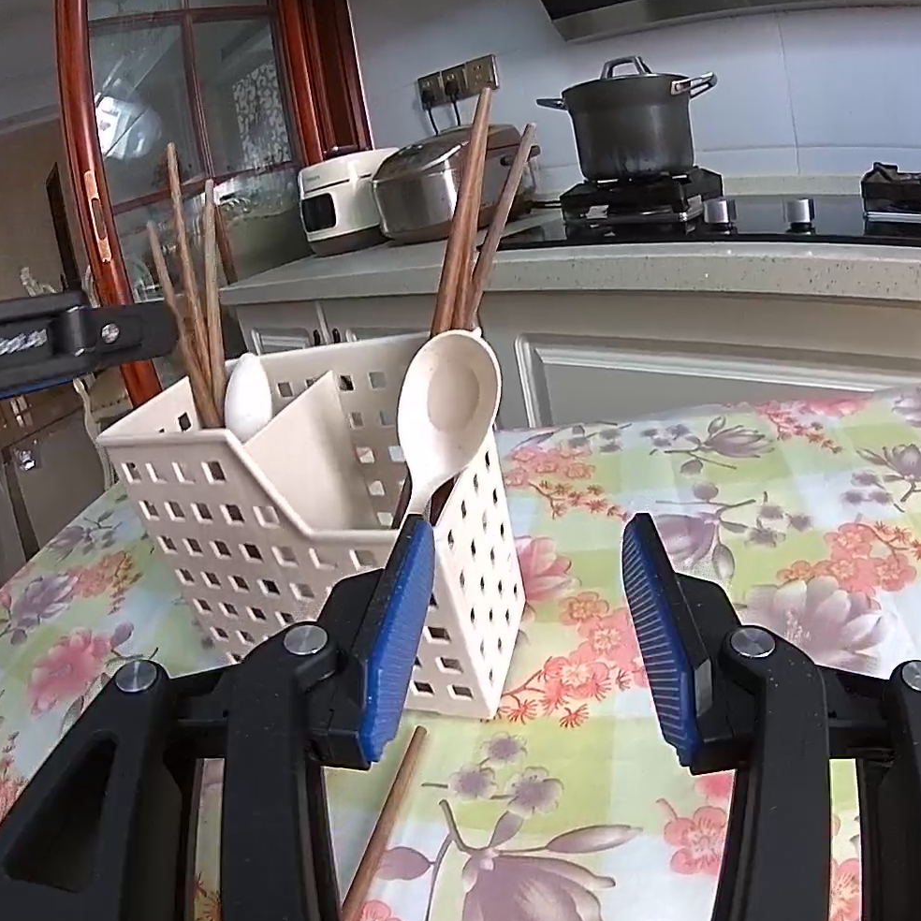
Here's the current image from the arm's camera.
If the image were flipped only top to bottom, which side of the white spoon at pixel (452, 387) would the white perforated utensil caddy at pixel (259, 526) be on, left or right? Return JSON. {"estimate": "left"}
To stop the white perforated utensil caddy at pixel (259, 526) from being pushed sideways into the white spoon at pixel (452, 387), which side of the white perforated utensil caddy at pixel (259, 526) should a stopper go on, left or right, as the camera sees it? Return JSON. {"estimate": "right"}
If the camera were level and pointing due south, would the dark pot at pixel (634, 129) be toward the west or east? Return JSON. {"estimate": "west"}
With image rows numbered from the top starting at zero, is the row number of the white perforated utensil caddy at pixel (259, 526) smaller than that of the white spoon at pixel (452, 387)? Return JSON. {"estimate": "no"}
